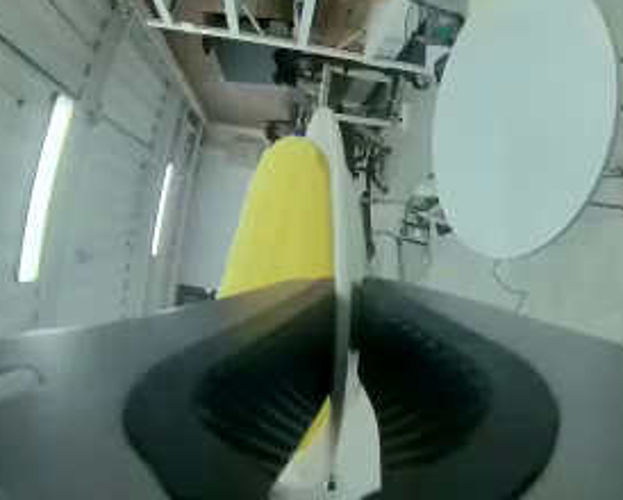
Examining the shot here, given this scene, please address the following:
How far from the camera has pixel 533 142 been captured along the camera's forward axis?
422 millimetres

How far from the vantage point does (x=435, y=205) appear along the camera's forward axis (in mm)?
1381

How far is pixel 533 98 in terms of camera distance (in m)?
0.411

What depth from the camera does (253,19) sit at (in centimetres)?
173.6

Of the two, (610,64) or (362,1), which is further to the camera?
(362,1)

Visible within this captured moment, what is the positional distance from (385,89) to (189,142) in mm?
2907

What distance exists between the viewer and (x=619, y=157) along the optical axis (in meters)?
0.797

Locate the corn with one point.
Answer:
[280, 219]

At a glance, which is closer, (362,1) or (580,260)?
(580,260)

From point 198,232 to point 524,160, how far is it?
482.6cm

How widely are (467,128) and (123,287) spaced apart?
4795mm

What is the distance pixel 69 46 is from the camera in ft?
7.018

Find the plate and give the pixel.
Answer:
(342, 219)

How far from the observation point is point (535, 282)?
124.7 cm

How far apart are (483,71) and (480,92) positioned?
4.0cm

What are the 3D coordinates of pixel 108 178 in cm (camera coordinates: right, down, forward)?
(-218.6, -62.5, 346.8)

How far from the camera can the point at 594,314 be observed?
3.153 ft

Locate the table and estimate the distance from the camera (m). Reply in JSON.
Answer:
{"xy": [526, 117], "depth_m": 0.431}

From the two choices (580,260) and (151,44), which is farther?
(151,44)

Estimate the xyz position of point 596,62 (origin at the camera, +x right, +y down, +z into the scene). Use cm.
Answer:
(33.4, -19.0, 27.8)
